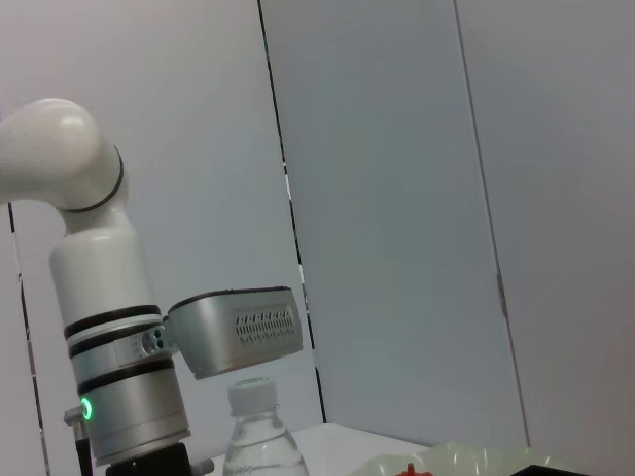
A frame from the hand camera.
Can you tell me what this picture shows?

A white and silver robot arm stands beside a clear plastic bottle on a white surface, with pale panels behind and part of a pale, wavy-edged item holding something red at the bottom.

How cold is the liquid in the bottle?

The photo can't show that.

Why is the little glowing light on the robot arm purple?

It's actually green.

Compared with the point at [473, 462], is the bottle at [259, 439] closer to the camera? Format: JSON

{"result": true}

